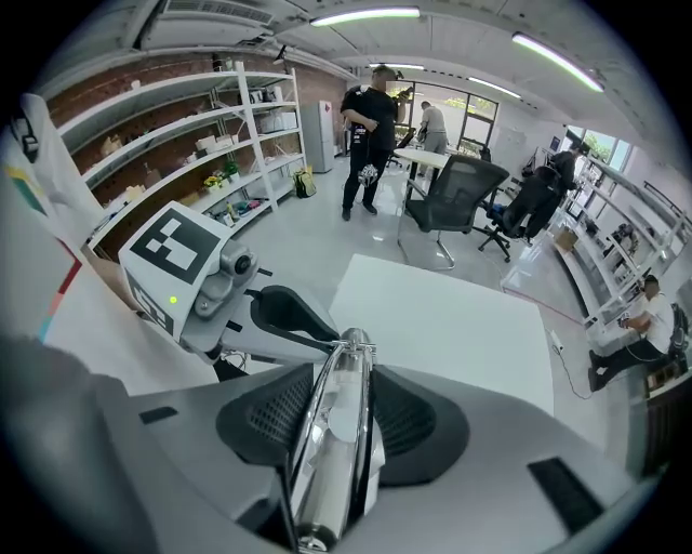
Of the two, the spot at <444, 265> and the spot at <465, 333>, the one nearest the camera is the spot at <465, 333>.
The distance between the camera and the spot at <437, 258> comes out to 1.6 m.
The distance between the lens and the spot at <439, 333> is 0.3 m.
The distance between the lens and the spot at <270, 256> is 1.7 m.
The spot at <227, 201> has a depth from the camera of 1.7 m.
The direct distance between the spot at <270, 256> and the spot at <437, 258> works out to 1.8 m.
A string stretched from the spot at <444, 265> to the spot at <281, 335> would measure 1.8 m.
